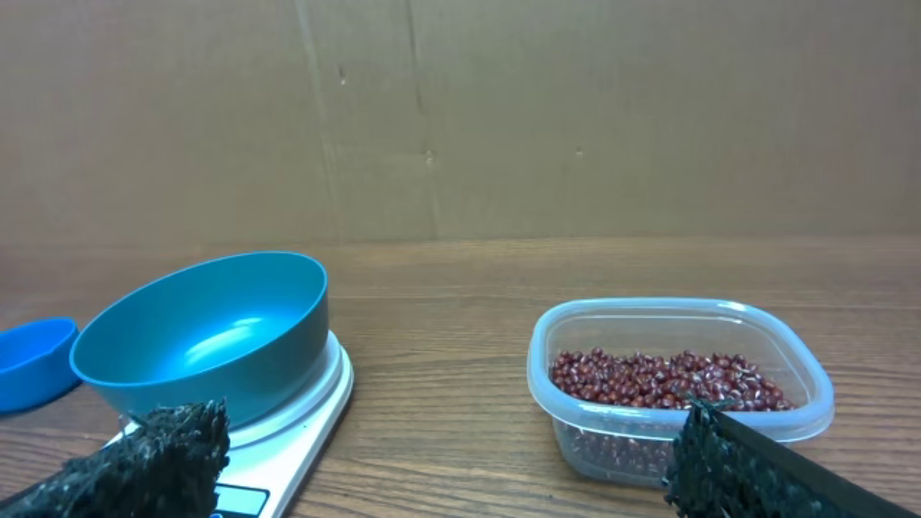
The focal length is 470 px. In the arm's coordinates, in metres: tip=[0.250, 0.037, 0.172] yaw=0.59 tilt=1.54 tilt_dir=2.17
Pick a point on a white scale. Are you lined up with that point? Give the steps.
White scale: at (277, 445)
Going straight down, the gripper lands: below the image
Gap right in the image: about -0.139 m
Gap up in the image: about 0.152 m
Image right, in the arm's axes = (cos(yaw), sin(yaw)) = (cos(0.59), sin(0.59)) = (0.831, 0.556)
Image up, in the arm's axes = (-sin(yaw), cos(yaw)) = (-0.556, 0.831)
Move = gap right * image right + gap up * image up = -0.139 * (0.831, 0.556) + 0.152 * (-0.556, 0.831) = (-0.200, 0.049) m
Goal = tip + move = (0.250, 0.037) + (-0.200, 0.049) = (0.050, 0.086) m
Length of the move = sqrt((-0.200)^2 + 0.049^2) = 0.206 m
Lined up (within 0.02 m)? 0.206 >= 0.02, so no
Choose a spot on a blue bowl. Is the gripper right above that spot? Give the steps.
Blue bowl: at (212, 335)
Going straight down, the gripper lands: below the image
Gap right in the image: about -0.224 m
Gap up in the image: about 0.253 m
Image right, in the arm's axes = (cos(yaw), sin(yaw)) = (cos(0.59), sin(0.59)) = (0.831, 0.556)
Image up, in the arm's axes = (-sin(yaw), cos(yaw)) = (-0.556, 0.831)
Move = gap right * image right + gap up * image up = -0.224 * (0.831, 0.556) + 0.253 * (-0.556, 0.831) = (-0.327, 0.086) m
Goal = tip + move = (0.250, 0.037) + (-0.327, 0.086) = (-0.077, 0.123) m
Length of the move = sqrt((-0.327)^2 + 0.086^2) = 0.338 m
Lined up (within 0.02 m)? 0.338 >= 0.02, so no
